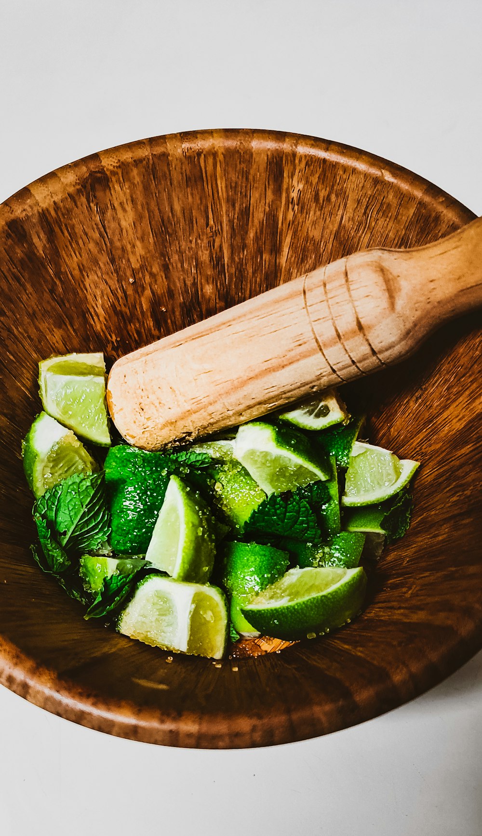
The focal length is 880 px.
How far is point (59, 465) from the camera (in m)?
0.348
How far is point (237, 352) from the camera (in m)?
0.336
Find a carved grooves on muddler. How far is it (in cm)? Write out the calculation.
Pixel: (338, 322)
Opposite edges: (320, 268), (356, 375)
Span in pixels = √((356 - 320)² + (375 - 268)²) = 113 px
Actual span ≈ 4.2 cm
Depth = focal length × actual span / span in pixels = 880 × 4.2 / 113 = 32.7 cm
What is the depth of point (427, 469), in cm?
35.0
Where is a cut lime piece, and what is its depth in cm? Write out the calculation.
Pixel: (308, 602)
Opposite edges: (247, 619), (366, 584)
Span in pixels = √((366 - 247)² + (619 - 584)²) = 124 px
Actual span ≈ 4.5 cm
Depth = focal length × actual span / span in pixels = 880 × 4.5 / 124 = 31.9 cm
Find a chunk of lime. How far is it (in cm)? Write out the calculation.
Pixel: (76, 394)
Opposite edges: (59, 356), (102, 445)
Span in pixels = √((102 - 59)² + (445 - 356)²) = 99 px
Actual span ≈ 4.1 cm
Depth = focal length × actual span / span in pixels = 880 × 4.1 / 99 = 36.4 cm
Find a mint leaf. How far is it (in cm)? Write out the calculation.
Pixel: (57, 562)
Opposite edges: (35, 517), (82, 603)
Span in pixels = √((82 - 35)² + (603 - 517)²) = 98 px
Actual span ≈ 3.8 cm
Depth = focal length × actual span / span in pixels = 880 × 3.8 / 98 = 34.1 cm
